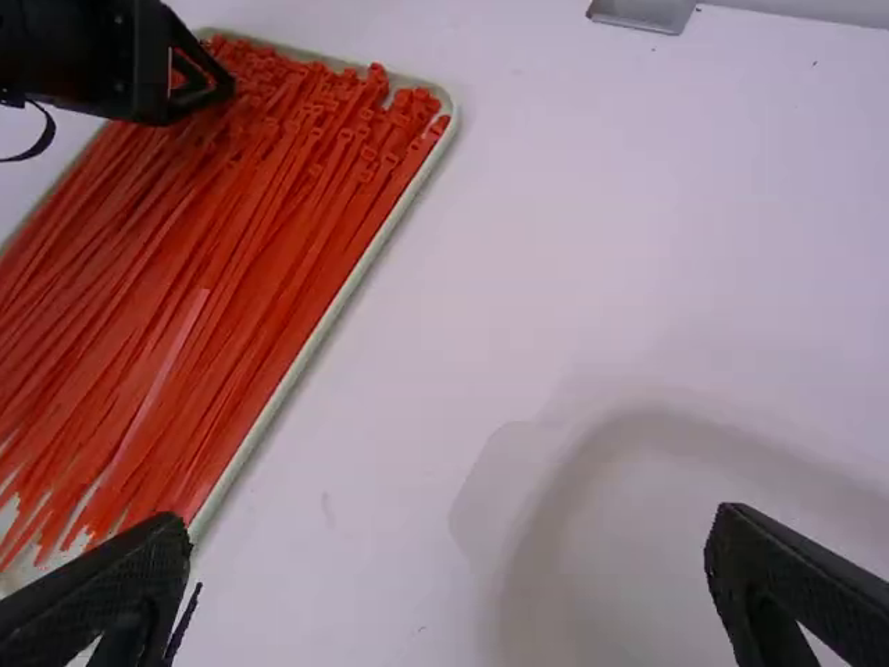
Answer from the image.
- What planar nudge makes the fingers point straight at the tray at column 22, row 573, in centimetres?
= 22.9 left, then 16.7 down
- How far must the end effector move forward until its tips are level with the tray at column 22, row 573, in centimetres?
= 13.5
